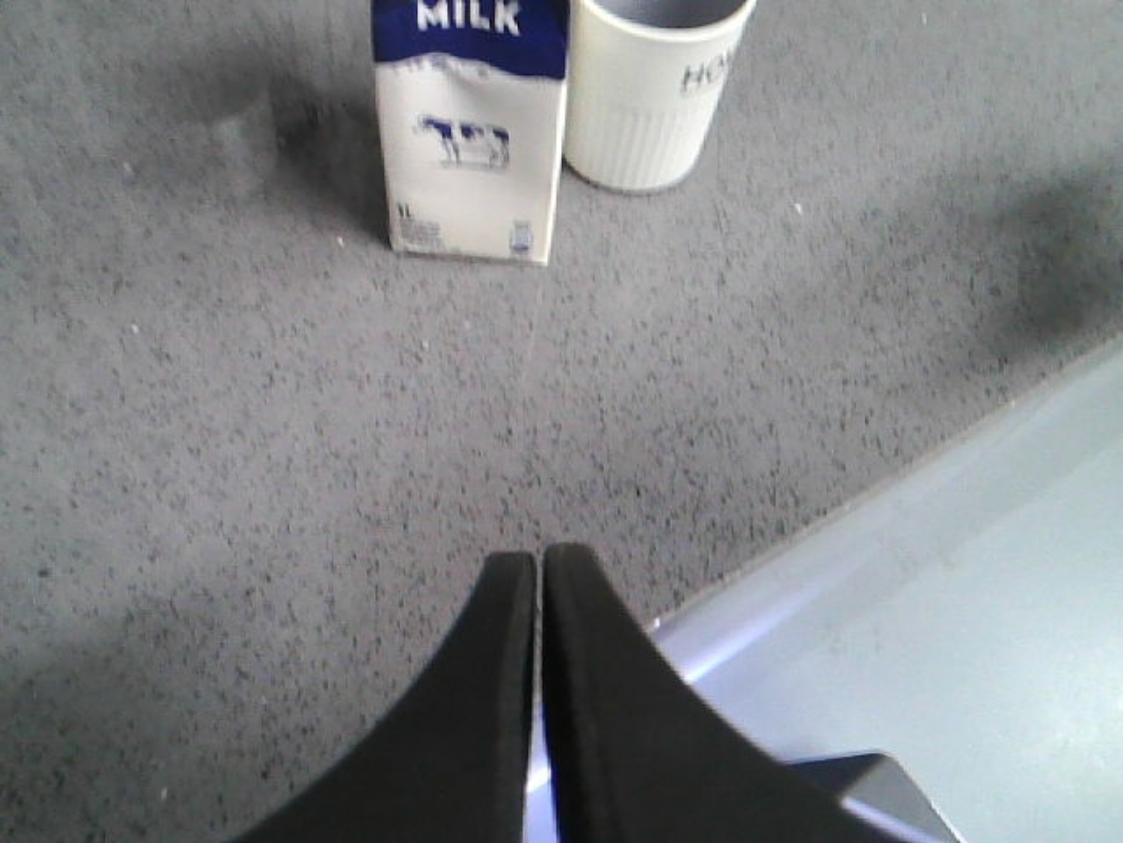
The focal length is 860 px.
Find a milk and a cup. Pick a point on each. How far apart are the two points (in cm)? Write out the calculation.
Milk: pixel (469, 150), depth ≈ 35.0 cm
Cup: pixel (653, 90), depth ≈ 38.1 cm
Offset in the image plane ≈ 8.5 cm
Depth offset = 38.1 - 35.0 = 3.1 cm
Distance = sqrt(offset in the image plane^2 + depth offset^2) = sqrt(8.5^2 + 3.1^2) = 9.0 cm
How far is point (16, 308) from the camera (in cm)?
36.8
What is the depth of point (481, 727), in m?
0.073
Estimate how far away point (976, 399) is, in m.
0.376
